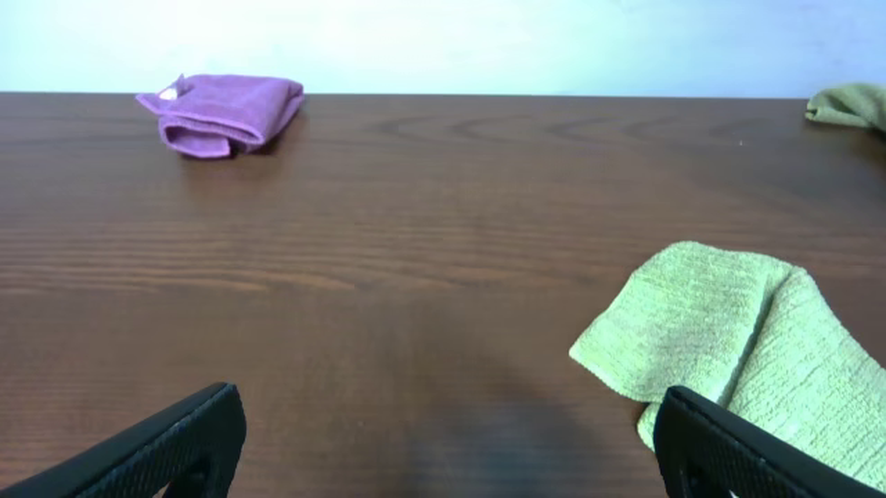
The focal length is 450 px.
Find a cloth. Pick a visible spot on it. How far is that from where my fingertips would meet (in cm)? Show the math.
Where the fingertips would meet: at (442, 408), depth ≈ 9.5 cm
Cloth: at (216, 111), depth ≈ 43.5 cm
Ahead = object depth - fingertip depth = 43.5 - 9.5 = 34.0 cm
Right of the fingertips ≈ -22.3 cm
Down from the fingertips ≈ -16.9 cm
Straight-line distance = √(ahead² + right² + down²) = √(34.0² + (-22.3)² + (-16.9)²) = 44.0 cm
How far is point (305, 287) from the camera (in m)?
0.322
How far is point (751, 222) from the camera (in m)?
0.397
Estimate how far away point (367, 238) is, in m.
0.365
